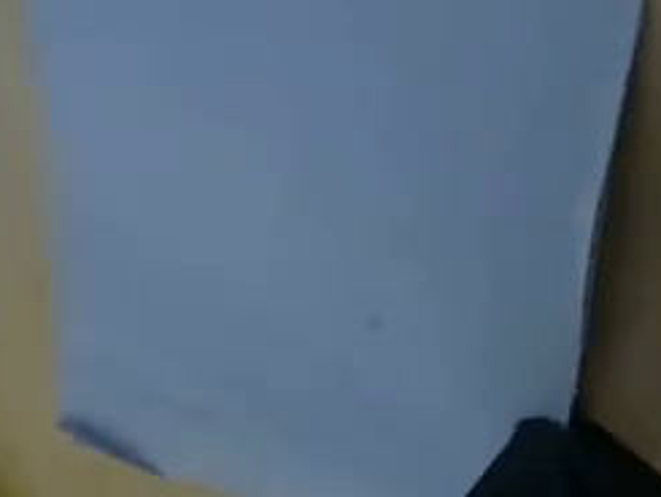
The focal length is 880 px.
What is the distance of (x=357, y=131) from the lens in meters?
0.104

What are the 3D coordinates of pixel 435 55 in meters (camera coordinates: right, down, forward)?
(0.012, -0.021, 0.096)

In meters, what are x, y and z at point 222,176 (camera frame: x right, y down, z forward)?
(-0.013, -0.009, 0.115)

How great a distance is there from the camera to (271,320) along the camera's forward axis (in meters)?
0.118

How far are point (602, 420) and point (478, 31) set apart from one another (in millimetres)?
48

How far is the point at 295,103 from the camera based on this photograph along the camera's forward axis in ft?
0.350

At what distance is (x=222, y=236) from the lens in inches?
4.64

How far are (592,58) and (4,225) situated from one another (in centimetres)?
9.3

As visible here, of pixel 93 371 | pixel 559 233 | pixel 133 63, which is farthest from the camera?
pixel 93 371

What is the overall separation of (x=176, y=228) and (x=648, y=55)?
2.55 inches

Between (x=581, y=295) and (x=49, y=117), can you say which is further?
(x=49, y=117)

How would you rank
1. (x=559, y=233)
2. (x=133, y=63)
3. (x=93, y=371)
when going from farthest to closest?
1. (x=93, y=371)
2. (x=133, y=63)
3. (x=559, y=233)

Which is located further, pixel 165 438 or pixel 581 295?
pixel 165 438

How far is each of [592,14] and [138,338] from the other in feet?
0.257

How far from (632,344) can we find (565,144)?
25mm

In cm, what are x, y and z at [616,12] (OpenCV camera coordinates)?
(2.8, -2.4, 8.5)

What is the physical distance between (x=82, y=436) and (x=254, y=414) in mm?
35

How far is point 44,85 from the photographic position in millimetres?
126

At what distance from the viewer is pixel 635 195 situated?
92 millimetres

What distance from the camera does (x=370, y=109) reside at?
0.102m

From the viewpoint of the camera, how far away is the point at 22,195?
137 millimetres

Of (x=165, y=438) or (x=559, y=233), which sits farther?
(x=165, y=438)

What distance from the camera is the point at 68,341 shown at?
13.9cm
